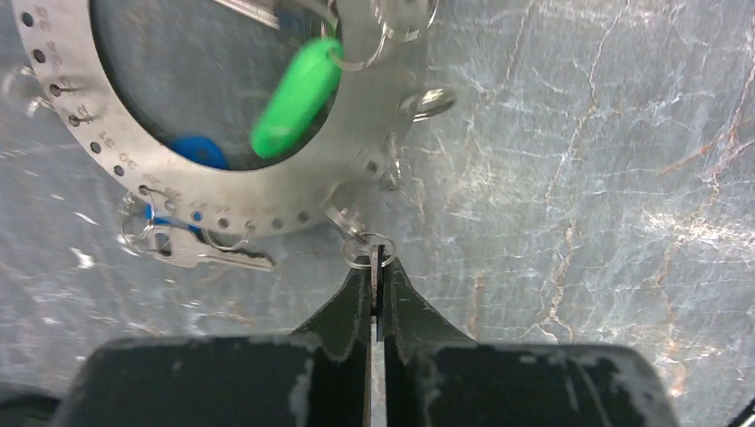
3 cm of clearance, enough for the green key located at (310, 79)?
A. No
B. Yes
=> B
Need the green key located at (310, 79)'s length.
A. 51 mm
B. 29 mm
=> A
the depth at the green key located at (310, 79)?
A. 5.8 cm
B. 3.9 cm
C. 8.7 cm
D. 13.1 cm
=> D
